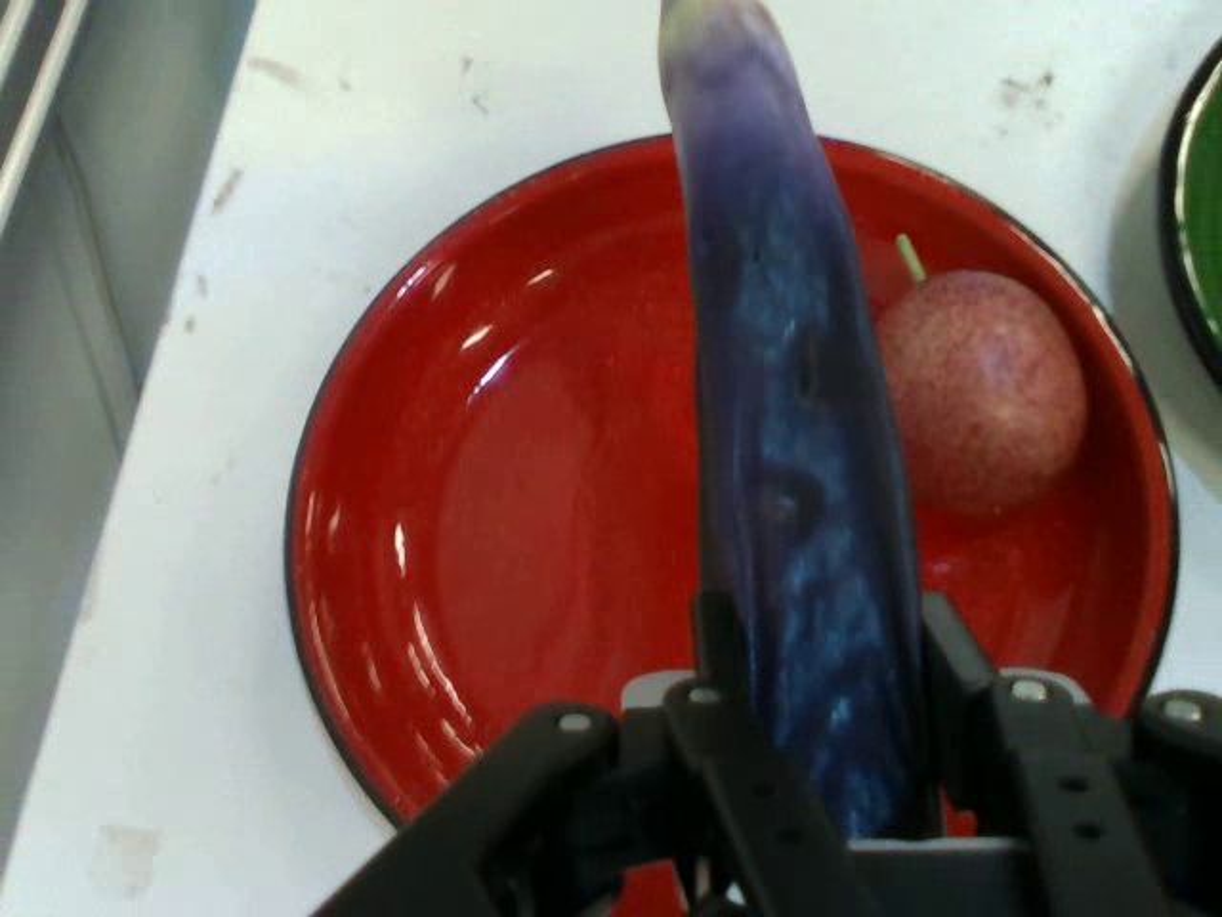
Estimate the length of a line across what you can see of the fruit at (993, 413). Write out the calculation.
Real size ≈ 6.4 cm
Endpoints: (961, 271), (1015, 505)
Apparent size = √((1015 − 961)² + (505 − 271)²) = 240 px
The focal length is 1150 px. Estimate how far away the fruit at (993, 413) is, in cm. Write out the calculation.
Distance = focal length × real size / apparent size = 1150 × 6.4 / 240 = 30.7 cm
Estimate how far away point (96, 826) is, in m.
0.349
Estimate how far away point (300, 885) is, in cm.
33.3
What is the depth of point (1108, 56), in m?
0.394
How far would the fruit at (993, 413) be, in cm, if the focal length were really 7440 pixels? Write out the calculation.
Distance = focal length × real size / apparent size = 7440 × 6.4 / 240 = 198.4 cm
